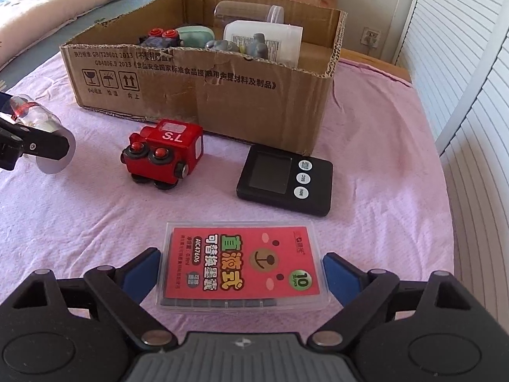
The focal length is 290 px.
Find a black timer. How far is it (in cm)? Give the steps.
Position in the image: (279, 179)
Edges: (242, 170), (331, 190)
Span in pixels = √((331 - 242)² + (190 - 170)²) = 91 px
True span ≈ 6.8 cm
Distance = focal length · true span / span in pixels = 290 · 6.8 / 91 = 21.7 cm
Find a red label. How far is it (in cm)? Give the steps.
Position in the image: (210, 263)
Edges: (166, 264), (314, 262)
Span in pixels = √((314 - 166)² + (264 - 262)²) = 148 px
True span ≈ 7.1 cm
Distance = focal length · true span / span in pixels = 290 · 7.1 / 148 = 13.9 cm
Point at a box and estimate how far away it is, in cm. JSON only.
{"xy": [244, 98], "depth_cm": 20.6}
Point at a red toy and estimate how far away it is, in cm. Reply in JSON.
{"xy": [163, 154], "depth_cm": 19.3}
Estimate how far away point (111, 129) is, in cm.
25.3
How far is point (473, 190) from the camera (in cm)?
39.5
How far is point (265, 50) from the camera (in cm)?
24.4
